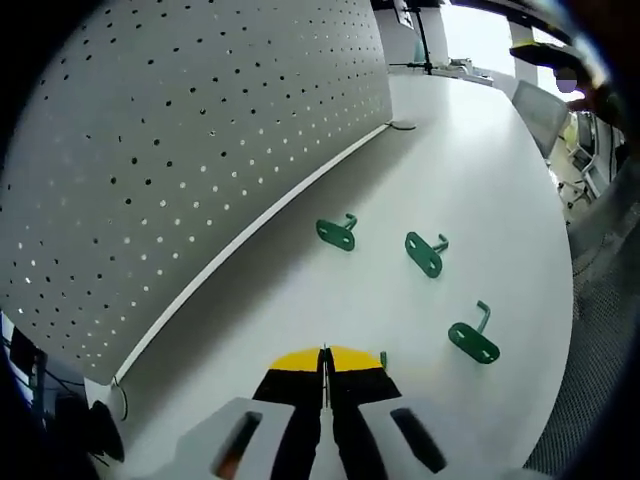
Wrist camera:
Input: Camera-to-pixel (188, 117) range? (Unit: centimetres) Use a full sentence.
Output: From the look of it, pixel (188, 117) is 13.6 cm from the camera.
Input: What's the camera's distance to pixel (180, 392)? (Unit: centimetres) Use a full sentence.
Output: Measured from the camera, pixel (180, 392) is 13.3 cm away.
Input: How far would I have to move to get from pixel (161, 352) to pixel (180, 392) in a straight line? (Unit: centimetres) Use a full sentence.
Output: The Euclidean distance from pixel (161, 352) to pixel (180, 392) measures 5.8 cm.
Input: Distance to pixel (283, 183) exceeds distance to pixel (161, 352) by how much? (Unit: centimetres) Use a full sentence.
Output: The range offset of pixel (283, 183) beyond pixel (161, 352) is 9.3 cm.
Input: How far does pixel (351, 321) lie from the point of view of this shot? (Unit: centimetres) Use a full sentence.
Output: From the look of it, pixel (351, 321) is 15.5 cm from the camera.
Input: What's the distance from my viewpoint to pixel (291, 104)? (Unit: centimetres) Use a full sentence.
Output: From the viewpoint of this photo, pixel (291, 104) is 21.0 cm away.
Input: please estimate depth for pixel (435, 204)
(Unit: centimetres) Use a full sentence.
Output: Seen from the camera, pixel (435, 204) lies at a depth of 21.1 cm.
